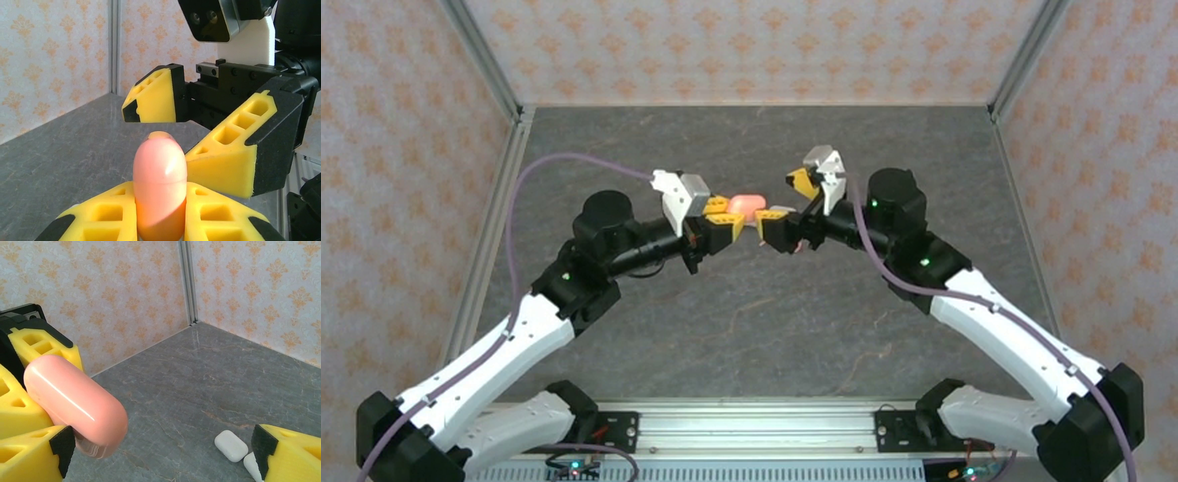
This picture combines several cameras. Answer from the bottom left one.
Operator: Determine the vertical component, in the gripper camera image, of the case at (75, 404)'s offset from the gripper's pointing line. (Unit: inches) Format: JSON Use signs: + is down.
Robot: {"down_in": -0.7}
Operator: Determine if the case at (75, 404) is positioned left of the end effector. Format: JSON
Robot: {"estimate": true}
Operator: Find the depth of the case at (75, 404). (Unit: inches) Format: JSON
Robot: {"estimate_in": 3.4}
